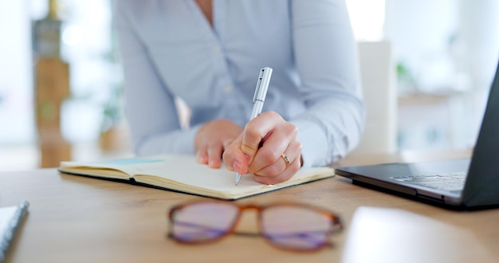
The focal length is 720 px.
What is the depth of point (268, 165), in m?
0.729
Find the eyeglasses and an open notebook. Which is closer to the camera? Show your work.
Eyeglasses: at (269, 224), depth ~ 57.3 cm
Open notebook: at (183, 176), depth ~ 77.0 cm
Compare the depths: 57.3 < 77.0
Closer: eyeglasses
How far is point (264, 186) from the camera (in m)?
0.737
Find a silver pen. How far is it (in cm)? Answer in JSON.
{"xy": [259, 98], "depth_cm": 77.1}
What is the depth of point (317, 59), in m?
1.024
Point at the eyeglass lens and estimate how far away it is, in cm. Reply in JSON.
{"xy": [295, 227], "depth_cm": 56.5}
